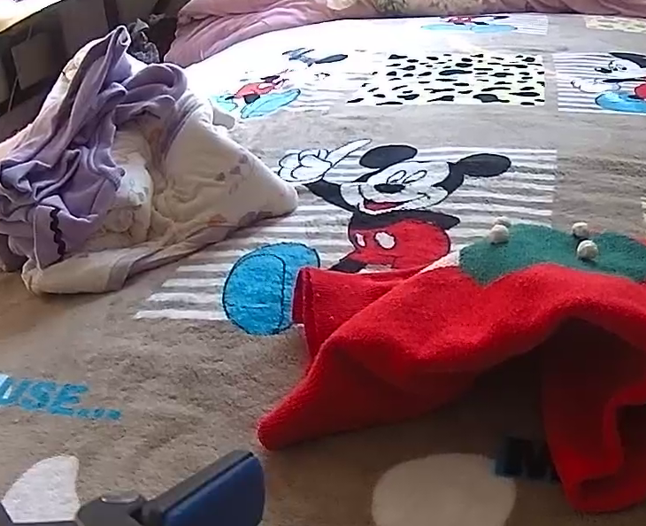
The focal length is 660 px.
Is the red sweater located at (562,356) nearer the camera than the surface at (334,11) is?

Yes

distance from camera to the surface at (522,232)? A rough figure will do.

About 15 in

Which of the surface at (205,250) or the surface at (570,441) is the shorter distance from the camera?

The surface at (570,441)

Looking at this photo, what's the depth of the surface at (388,307)? A rough figure will do.

About 14 in

If I'm looking through this camera, how far away is the surface at (376,220)? A rough figure will do.

About 23 in

What's the straight distance from the surface at (334,11) over to the surface at (508,251)? A rough figure will do.

About 51 in

Can you tell if the surface at (508,251) is more than 7 in away from the camera?

Yes

